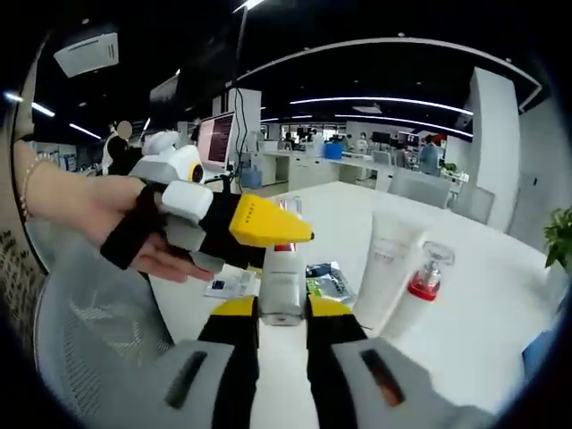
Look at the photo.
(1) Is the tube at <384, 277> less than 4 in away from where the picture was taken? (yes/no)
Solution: no
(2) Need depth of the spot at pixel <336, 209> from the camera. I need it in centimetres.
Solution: about 72.0 cm
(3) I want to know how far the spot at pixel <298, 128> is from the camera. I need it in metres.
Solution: about 5.036 m
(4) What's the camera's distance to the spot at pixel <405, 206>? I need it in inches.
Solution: about 31.1 in
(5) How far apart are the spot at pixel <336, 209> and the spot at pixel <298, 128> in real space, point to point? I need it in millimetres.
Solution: about 4973 mm
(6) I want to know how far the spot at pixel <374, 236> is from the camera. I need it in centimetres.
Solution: about 17.9 cm
